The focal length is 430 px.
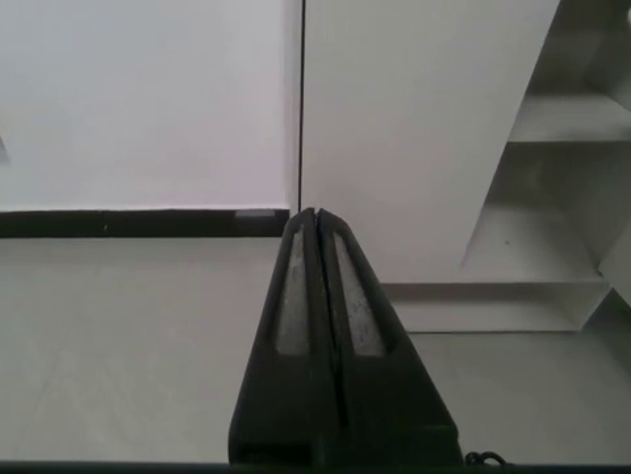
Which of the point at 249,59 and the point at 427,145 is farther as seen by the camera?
the point at 249,59

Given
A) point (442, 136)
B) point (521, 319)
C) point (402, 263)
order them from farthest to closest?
point (521, 319) → point (402, 263) → point (442, 136)

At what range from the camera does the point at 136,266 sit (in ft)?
2.544

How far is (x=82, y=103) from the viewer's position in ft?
2.160

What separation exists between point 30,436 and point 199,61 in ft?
1.959

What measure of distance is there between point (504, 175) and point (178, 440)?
0.700 m

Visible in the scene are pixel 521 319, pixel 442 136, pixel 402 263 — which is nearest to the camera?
pixel 442 136

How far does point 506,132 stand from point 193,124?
1.547 feet

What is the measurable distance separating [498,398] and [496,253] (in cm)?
21.8

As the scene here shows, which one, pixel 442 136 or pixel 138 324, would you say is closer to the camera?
pixel 442 136

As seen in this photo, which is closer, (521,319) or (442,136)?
(442,136)

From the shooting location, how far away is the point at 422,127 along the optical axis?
1.538ft

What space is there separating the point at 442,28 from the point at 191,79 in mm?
402

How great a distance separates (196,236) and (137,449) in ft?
1.327

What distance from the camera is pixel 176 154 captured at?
731 mm

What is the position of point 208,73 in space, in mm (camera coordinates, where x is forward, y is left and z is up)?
(649, 168, 254)

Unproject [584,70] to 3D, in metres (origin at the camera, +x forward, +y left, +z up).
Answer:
(0.678, -0.407, 0.253)

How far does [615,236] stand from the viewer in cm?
62.1

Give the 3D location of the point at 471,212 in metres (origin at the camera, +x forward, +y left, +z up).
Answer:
(0.555, -0.194, 0.031)

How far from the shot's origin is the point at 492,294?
2.407 feet

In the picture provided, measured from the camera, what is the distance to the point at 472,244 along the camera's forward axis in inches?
26.77

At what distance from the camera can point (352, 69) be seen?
16.49 inches

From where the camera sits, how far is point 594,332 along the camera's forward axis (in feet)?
2.495
